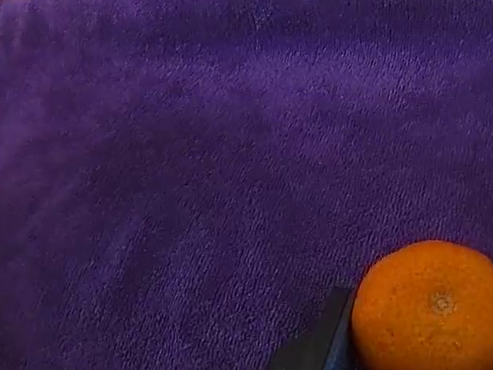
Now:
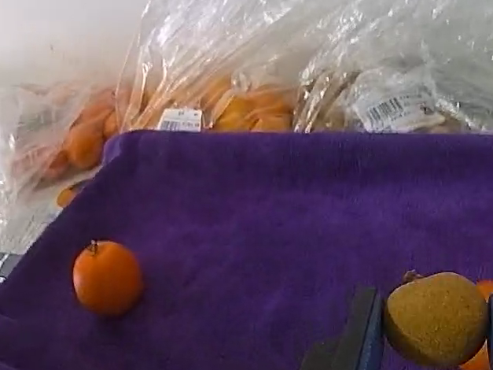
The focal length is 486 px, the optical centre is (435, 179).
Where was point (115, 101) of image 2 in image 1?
out of view
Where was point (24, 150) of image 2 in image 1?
out of view
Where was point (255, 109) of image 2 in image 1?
out of view
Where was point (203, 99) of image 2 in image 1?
out of view
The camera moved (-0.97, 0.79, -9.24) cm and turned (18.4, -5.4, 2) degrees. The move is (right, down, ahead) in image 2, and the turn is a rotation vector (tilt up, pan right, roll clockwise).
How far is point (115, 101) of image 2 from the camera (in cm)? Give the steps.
In image 1: out of view, so can't triangulate
Estimated depth ≈ 37.3 cm
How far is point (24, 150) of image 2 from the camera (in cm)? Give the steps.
In image 1: out of view, so can't triangulate
Estimated depth ≈ 28.9 cm
